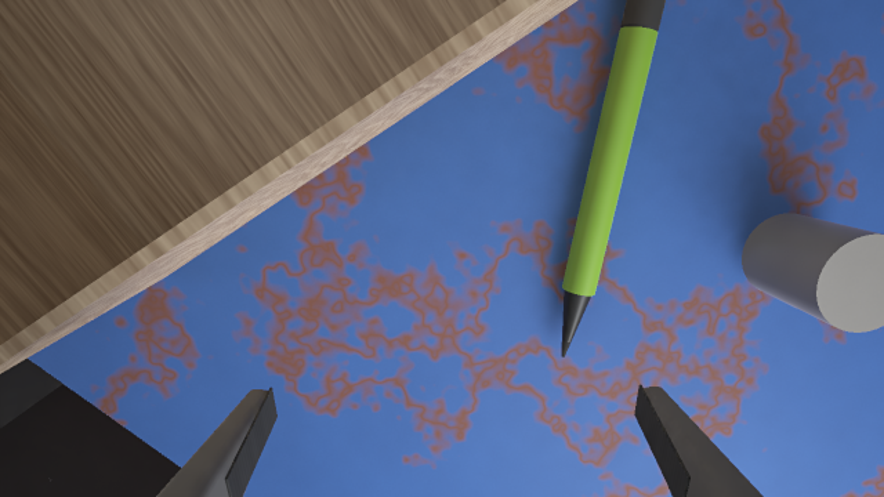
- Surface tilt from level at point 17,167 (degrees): 90°
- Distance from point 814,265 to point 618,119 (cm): 8.5 centimetres
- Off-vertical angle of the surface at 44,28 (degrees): 90°
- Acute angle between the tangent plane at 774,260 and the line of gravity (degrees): 0°
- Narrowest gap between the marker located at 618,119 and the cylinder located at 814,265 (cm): 6.2 centimetres
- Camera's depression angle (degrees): 76°
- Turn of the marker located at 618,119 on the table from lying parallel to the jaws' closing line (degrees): 80°
